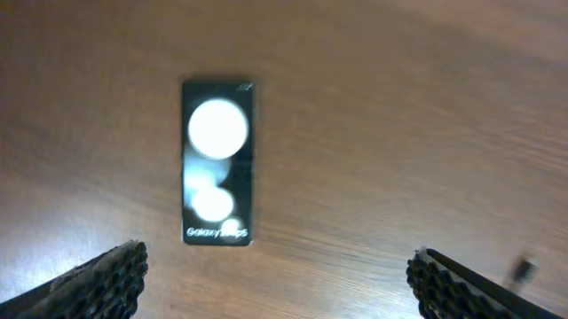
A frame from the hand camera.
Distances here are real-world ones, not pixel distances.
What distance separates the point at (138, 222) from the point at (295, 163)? 0.174 m.
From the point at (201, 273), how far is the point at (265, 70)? 0.224 m.
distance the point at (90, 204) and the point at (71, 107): 0.100 m.
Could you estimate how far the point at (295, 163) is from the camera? 0.301 m.
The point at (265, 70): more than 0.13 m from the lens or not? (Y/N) Y.
